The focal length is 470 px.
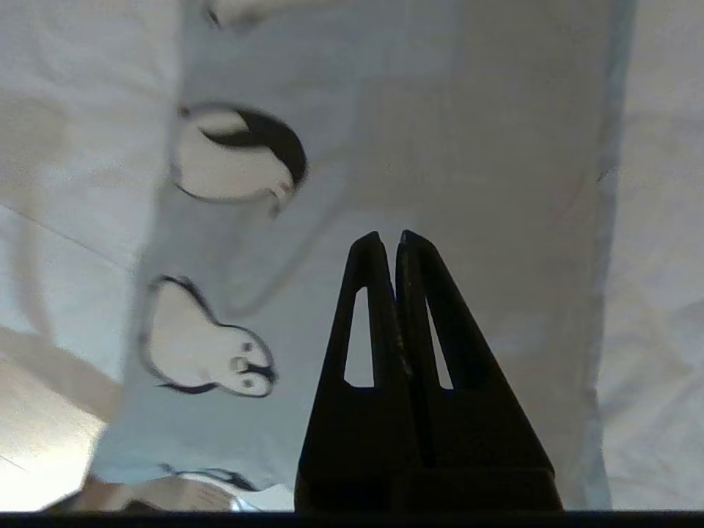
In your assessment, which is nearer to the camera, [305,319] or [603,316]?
[305,319]

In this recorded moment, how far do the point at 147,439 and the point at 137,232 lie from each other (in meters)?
0.20

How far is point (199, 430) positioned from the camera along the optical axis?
30.1cm

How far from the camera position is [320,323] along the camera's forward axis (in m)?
0.26

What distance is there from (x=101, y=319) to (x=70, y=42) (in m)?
0.27

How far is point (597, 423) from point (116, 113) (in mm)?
498

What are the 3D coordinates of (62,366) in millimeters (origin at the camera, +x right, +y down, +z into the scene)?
(-276, 98, 458)

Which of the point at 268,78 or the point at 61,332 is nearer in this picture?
the point at 268,78

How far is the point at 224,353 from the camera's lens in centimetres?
27.7

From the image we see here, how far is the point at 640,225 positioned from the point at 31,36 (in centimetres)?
59.0

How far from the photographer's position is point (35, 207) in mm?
461

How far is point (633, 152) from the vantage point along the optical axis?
14.86 inches

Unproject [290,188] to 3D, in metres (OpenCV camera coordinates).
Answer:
(-0.034, -0.042, 0.266)

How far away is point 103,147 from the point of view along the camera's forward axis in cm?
45.4

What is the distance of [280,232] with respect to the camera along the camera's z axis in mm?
265

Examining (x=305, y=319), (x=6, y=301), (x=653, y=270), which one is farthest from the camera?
(x=6, y=301)

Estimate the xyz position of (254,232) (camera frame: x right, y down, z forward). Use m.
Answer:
(-0.055, -0.018, 0.270)

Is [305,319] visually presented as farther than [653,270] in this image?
No

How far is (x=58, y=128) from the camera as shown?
46.4 centimetres

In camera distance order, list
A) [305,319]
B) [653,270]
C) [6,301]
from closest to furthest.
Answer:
[305,319]
[653,270]
[6,301]

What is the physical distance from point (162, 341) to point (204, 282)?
0.169 feet

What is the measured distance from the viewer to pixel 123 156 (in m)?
0.45

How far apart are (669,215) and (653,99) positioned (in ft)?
0.32
